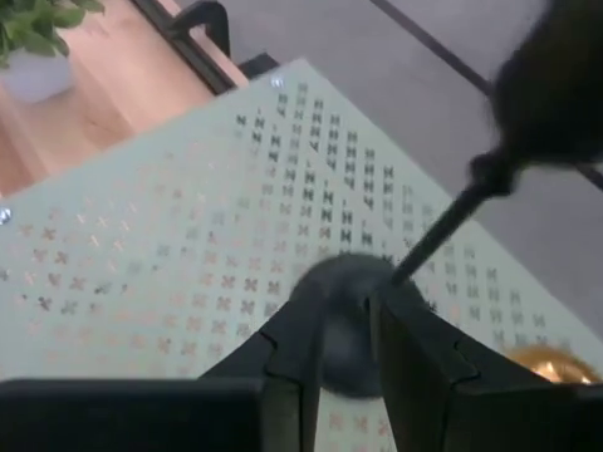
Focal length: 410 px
| lens-to-point at (88, 294) distance (centimeters) | 18.9 |
| range to the point at (84, 274) (centimeters) | 19.3 |
| the point at (467, 113)/the point at (50, 42) farther from lens | point at (467, 113) |
| estimated depth of the point at (302, 274) (centimeters) | 20.3 |
| the point at (515, 270) depth (centimeters) | 21.5 |
| the point at (467, 113)–the point at (50, 42) distance (centimeters) | 161.0 |
